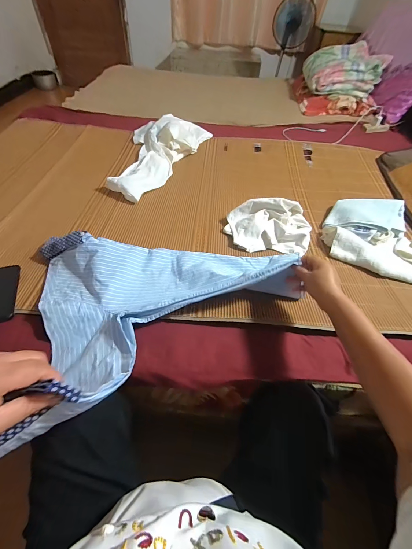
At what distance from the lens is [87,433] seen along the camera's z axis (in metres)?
0.44

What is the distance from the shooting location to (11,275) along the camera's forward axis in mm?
615

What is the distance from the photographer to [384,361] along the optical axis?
0.35m

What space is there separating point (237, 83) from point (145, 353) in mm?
1989

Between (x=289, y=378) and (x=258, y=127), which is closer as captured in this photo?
(x=289, y=378)

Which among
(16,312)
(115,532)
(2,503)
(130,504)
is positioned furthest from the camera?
(2,503)

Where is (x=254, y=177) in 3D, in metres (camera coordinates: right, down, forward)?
(0.201, -0.397, 1.052)

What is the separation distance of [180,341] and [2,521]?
693mm

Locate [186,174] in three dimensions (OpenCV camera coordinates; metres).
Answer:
(-0.076, -0.395, 1.009)

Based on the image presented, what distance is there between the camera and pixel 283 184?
102.1cm

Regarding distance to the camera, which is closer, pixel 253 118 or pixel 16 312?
pixel 16 312

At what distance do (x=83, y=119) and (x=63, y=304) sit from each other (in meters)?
1.24

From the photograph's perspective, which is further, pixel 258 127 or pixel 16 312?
pixel 258 127

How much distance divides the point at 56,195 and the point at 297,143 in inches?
41.11

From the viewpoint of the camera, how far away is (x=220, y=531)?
26.1cm

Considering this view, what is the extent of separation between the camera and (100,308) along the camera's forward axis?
556 mm

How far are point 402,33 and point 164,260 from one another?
210.9 cm

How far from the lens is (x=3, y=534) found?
0.65 meters

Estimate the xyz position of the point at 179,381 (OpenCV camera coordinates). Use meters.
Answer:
(-0.056, 0.220, 0.528)

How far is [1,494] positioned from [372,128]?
2.11 metres

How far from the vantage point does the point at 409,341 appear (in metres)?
0.57

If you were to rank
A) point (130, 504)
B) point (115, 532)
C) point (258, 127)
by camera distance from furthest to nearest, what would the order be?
1. point (258, 127)
2. point (130, 504)
3. point (115, 532)

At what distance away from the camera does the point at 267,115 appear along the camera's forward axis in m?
1.52
